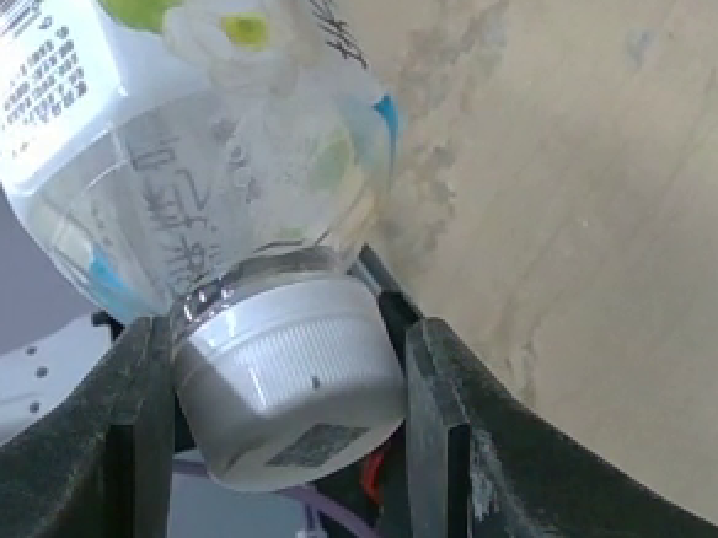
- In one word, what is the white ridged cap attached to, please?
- Bottle
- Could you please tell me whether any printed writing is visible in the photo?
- Yes, there is.
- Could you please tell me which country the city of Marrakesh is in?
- Morocco
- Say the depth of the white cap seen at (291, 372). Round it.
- It's 13 cm away.
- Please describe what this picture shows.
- A gripper with two dark jaws is holding a clear plastic bottle by its white ridged cap, with a worn beige surface in the background.
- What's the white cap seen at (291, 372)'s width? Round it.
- I'd estimate 3 cm.
